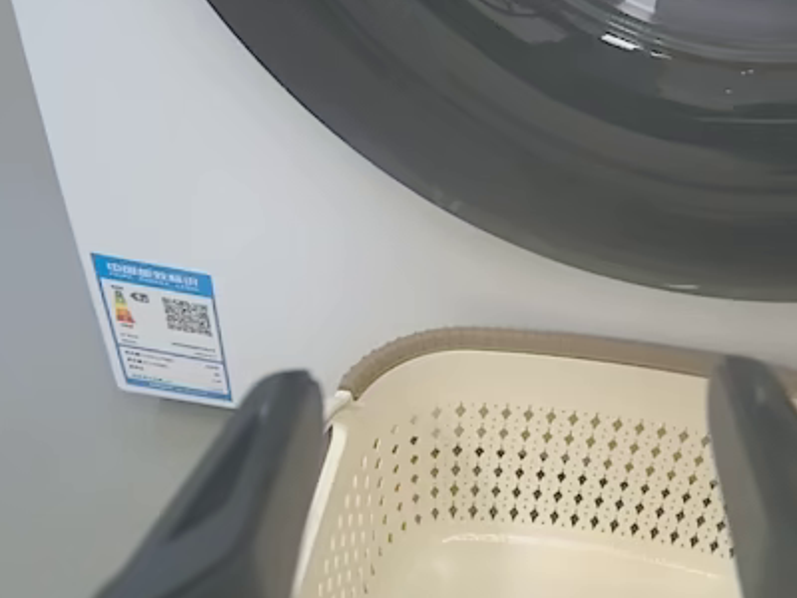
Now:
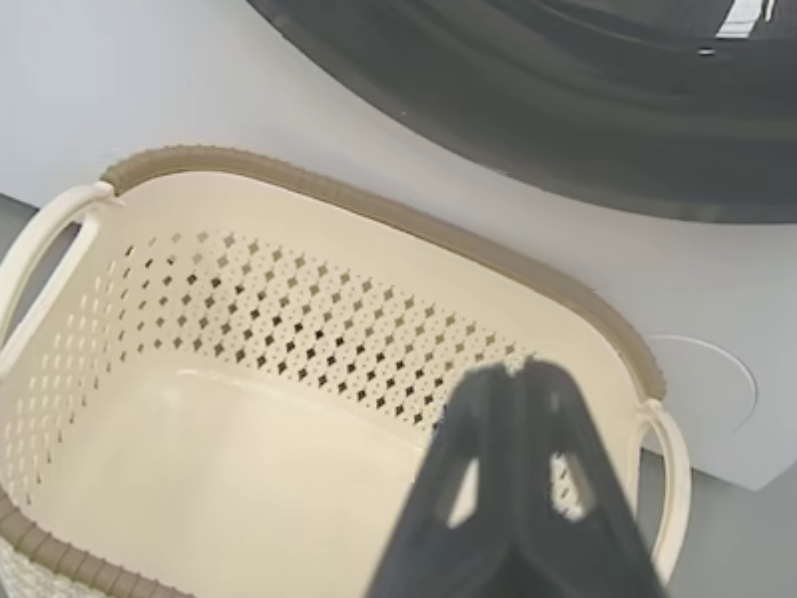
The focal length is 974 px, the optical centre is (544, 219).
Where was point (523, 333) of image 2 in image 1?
hidden
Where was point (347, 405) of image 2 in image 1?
[604, 537]
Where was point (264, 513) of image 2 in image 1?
out of view
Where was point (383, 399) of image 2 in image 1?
[636, 525]
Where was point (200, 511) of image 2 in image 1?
out of view
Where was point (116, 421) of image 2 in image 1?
out of view
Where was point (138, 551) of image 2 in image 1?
out of view
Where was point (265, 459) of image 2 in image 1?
out of view
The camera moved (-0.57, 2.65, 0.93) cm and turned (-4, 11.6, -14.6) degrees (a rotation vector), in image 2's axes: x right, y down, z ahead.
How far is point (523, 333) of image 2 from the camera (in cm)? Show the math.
Match in image 1: hidden, so can't triangulate
Depth by eye ≈ 50.1 cm
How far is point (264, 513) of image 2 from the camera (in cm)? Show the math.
Match in image 1: out of view, so can't triangulate
Depth by eye ≈ 46.5 cm
